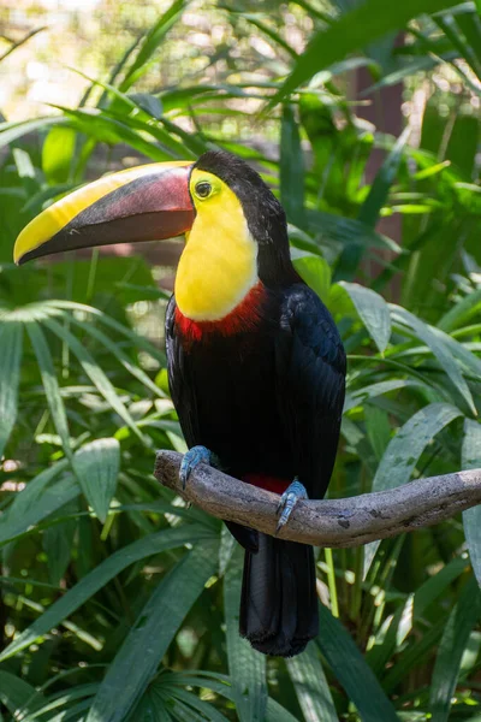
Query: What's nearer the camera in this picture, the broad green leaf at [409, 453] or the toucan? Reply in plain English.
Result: Between the toucan and the broad green leaf at [409, 453], the nearer to the camera turns out to be the toucan.
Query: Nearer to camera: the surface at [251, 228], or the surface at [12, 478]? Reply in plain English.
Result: The nearer to the camera, of the surface at [251, 228] and the surface at [12, 478], is the surface at [251, 228].
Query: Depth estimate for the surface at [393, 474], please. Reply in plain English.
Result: The surface at [393, 474] lies at roughly 1.262 m from the camera.
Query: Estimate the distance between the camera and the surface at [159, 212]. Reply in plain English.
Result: The estimated depth of the surface at [159, 212] from the camera is 1.109 m.
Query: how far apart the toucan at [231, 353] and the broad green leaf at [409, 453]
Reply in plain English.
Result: The Euclidean distance from the toucan at [231, 353] to the broad green leaf at [409, 453] measures 0.261 m.
